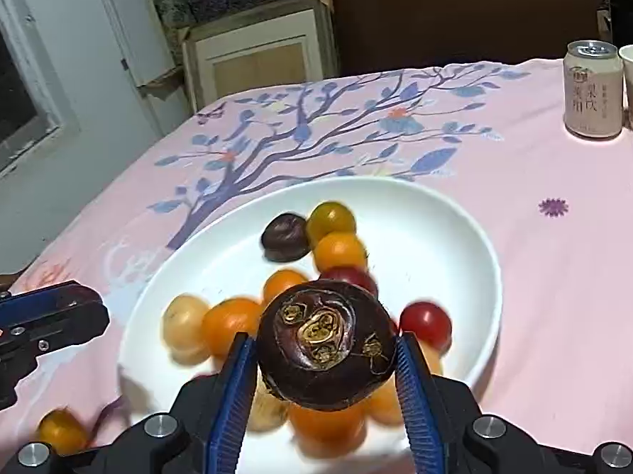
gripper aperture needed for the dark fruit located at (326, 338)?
About 3.7 centimeters.

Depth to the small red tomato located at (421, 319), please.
About 23.1 centimeters.

